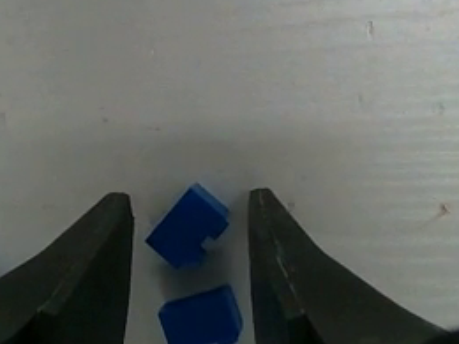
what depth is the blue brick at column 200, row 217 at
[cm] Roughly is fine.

15 cm

